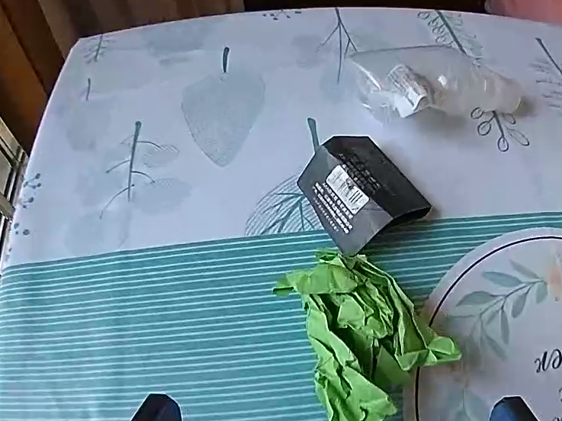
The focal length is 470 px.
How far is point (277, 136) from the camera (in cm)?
30.1
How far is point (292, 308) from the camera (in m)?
0.25
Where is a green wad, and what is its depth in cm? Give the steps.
Position in the image: (366, 330)
Endpoints: (283, 277), (391, 389)
Span in the image = √((391 - 283)² + (389 - 277)²) = 156 px
Real span ≈ 7.3 cm
Depth = focal length · real span / span in the image = 470 · 7.3 / 156 = 22.0 cm
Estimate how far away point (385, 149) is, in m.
0.30
